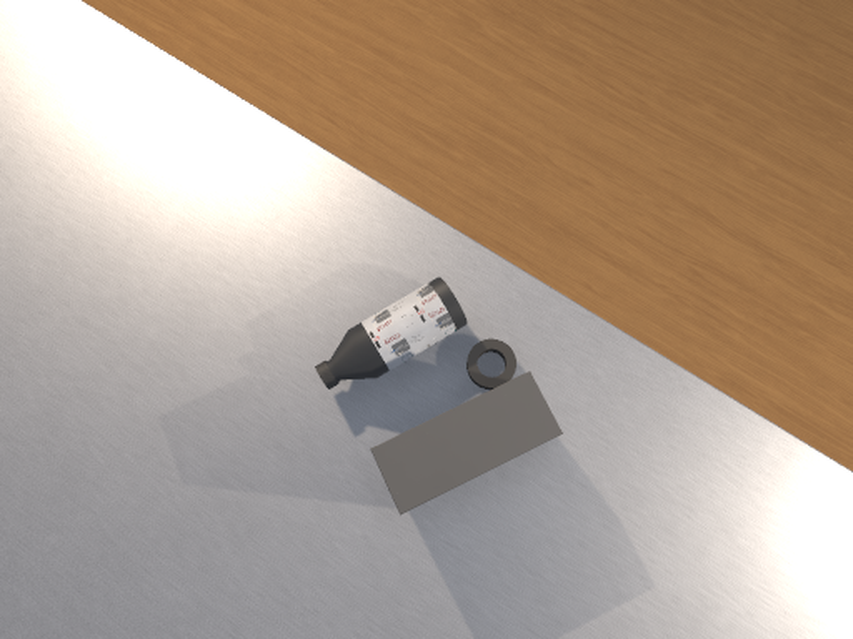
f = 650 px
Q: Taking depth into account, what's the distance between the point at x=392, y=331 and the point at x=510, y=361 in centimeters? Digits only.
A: 13.7
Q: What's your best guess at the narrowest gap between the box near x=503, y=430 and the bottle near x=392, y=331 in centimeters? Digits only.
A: 7.3
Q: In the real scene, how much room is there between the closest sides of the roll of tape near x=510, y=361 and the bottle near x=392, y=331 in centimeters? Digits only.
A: 2.4
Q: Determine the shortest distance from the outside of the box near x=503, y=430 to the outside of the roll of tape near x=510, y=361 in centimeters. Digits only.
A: 0.7
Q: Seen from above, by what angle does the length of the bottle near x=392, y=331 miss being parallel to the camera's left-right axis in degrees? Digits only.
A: 31
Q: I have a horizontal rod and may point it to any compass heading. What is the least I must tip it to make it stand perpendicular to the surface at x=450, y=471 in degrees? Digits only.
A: 90
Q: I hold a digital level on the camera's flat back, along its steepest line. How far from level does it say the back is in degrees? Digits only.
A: 14
